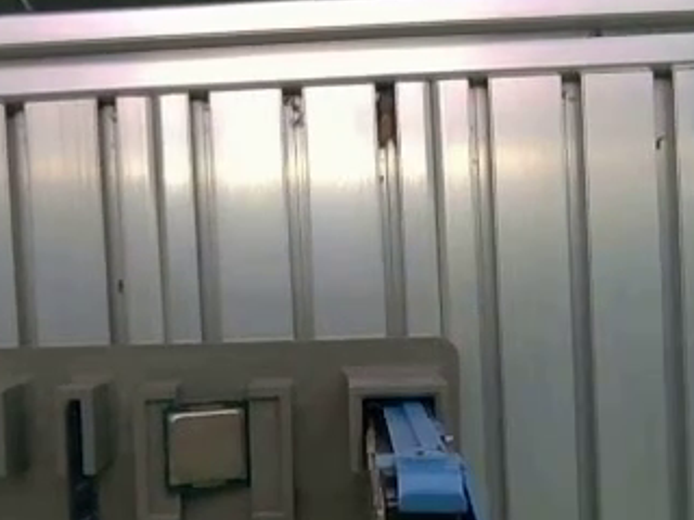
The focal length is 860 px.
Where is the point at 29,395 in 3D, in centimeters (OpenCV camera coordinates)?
(-13.4, 5.7, 36.1)

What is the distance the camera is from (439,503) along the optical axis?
20.9 centimetres

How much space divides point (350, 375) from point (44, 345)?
0.443 feet

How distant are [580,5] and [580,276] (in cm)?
11.6

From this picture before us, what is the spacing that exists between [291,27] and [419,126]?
0.07m

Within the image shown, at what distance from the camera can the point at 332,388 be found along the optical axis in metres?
0.36

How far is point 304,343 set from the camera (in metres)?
0.36

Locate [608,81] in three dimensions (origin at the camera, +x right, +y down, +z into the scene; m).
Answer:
(0.113, -0.077, 0.373)

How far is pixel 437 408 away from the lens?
0.33 meters

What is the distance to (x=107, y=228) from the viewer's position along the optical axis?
0.38 metres

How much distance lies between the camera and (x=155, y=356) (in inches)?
14.30

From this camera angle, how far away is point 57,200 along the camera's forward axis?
0.37 metres

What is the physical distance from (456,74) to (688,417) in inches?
7.10

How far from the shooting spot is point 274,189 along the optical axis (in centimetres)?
37.3

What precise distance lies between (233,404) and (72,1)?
101.3 centimetres

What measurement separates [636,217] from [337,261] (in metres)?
0.13

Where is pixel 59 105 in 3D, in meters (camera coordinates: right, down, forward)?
(-0.124, -0.067, 0.372)

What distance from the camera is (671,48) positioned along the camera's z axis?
372mm
